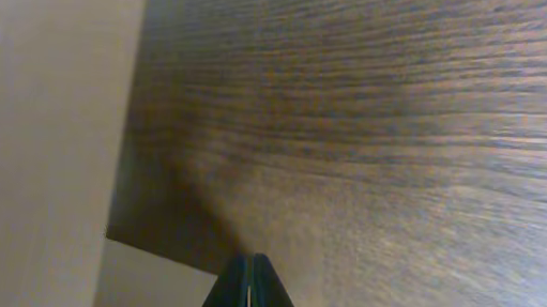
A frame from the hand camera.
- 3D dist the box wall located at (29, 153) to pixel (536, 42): 14.2 cm
